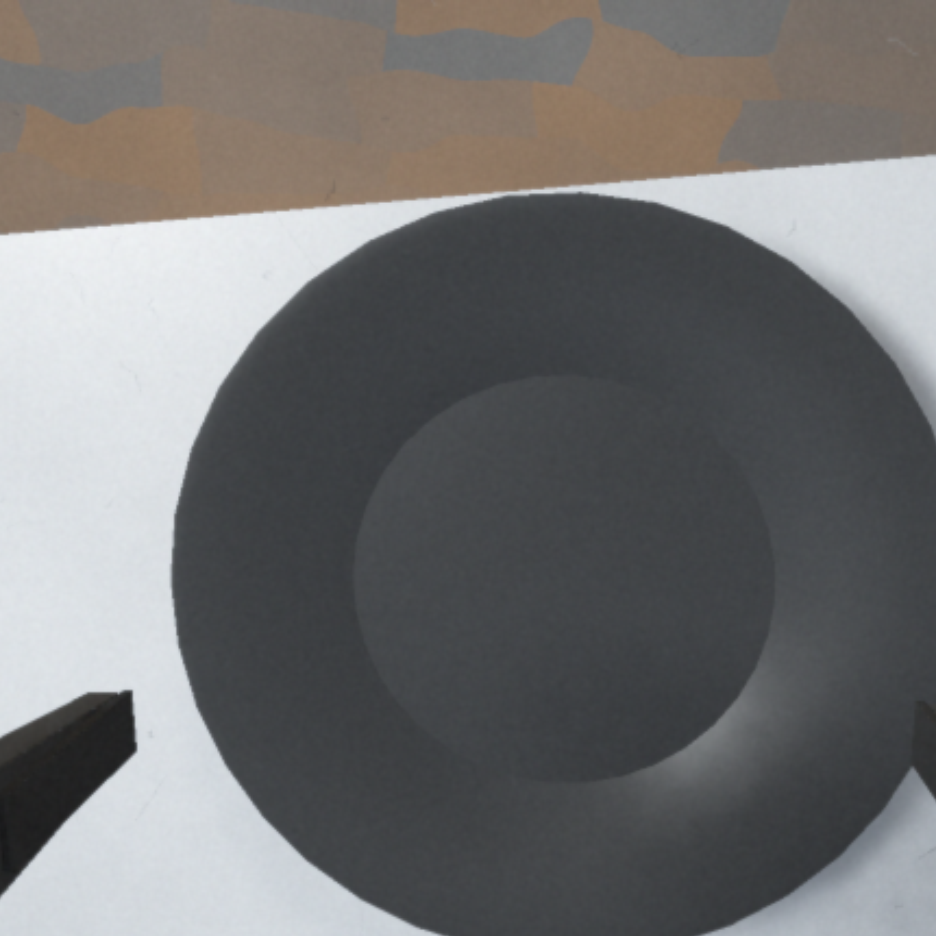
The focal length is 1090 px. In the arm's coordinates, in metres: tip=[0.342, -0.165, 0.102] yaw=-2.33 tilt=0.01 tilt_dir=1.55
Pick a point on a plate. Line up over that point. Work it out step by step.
Plate: pixel (567, 575)
Going straight down, the gripper lands at: (552, 562)
Offset right in the image ≈ 0.003 m
Offset up in the image ≈ -0.004 m
Image right, in the arm's axes = (cos(yaw), sin(yaw)) = (cos(-2.33), sin(-2.33)) = (-0.688, -0.725)
Image up, in the arm's axes = (-sin(yaw), cos(yaw)) = (0.725, -0.688)
Move = offset right × image right + offset up × image up = 0.003 × (-0.688, -0.725) + (-0.004) × (0.725, -0.688) = (-0.005, 0.001) m
Goal = tip + move = (0.342, -0.165) + (-0.005, 0.001) = (0.337, -0.164) m
Distance to move = √((-0.005)² + 0.001²) = 0.005 m
Lined up to begin with (within 0.02 m)? 0.005 < 0.02, so yes
